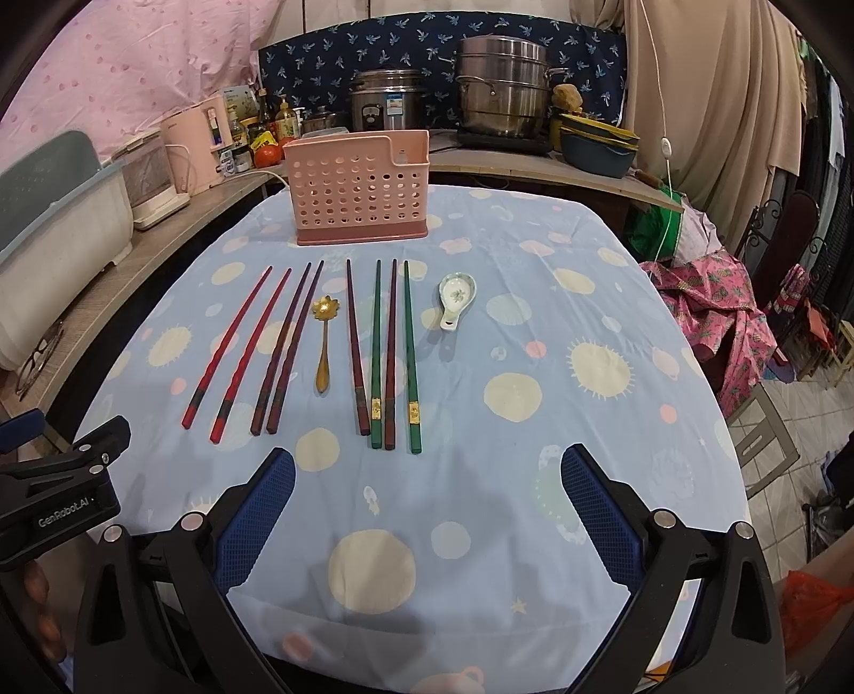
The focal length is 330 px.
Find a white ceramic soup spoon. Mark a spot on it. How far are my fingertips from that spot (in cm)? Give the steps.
Where the fingertips would meet: pixel (432, 450), depth ≈ 12.9 cm
White ceramic soup spoon: pixel (454, 296), depth ≈ 33.7 cm
Forward = object depth - fingertip depth = 33.7 - 12.9 = 20.8 cm
Right of the fingertips ≈ 2.5 cm
Down from the fingertips ≈ -10.1 cm
Straight-line distance = √(forward² + right² + down²) = √(20.8² + 2.5² + (-10.1)²) = 23.3 cm
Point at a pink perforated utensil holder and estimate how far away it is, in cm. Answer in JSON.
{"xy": [356, 189], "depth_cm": 38.0}
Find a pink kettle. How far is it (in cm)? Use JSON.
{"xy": [194, 144], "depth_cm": 52.5}
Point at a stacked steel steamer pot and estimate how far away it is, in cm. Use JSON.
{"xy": [504, 88], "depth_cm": 65.1}
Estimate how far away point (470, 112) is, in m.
0.76
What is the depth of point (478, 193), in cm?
57.7
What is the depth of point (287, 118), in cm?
89.1
